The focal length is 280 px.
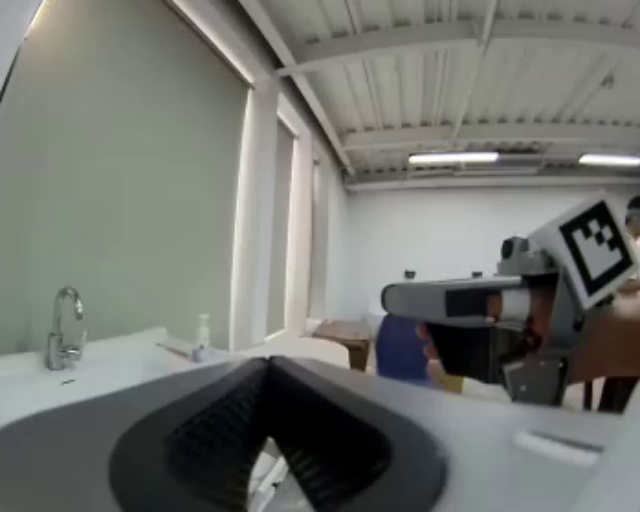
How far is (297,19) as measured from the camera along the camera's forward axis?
5.588 ft

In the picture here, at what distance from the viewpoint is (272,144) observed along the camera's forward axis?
208.7 centimetres

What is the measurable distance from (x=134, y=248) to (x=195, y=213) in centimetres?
47.6

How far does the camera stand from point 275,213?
2.616m

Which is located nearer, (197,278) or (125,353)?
(125,353)

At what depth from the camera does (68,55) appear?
0.600 m

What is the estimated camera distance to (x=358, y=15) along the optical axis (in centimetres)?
168.2

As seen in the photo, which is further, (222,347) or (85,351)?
(222,347)

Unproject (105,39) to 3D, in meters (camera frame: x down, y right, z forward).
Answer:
(-0.926, -0.873, 0.732)

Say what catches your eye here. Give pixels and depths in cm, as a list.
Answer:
- sink (63, 367): 55.9 cm

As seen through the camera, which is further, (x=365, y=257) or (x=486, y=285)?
(x=365, y=257)

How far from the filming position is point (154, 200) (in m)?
1.141

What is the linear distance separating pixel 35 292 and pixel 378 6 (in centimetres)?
260.3

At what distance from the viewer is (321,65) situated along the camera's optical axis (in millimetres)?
1985

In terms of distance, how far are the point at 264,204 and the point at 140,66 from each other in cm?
124.3

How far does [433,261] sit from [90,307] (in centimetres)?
464.7

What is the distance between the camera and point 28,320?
588 mm

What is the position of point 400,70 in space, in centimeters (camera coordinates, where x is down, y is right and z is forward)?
(-175.2, 85.3, 236.0)
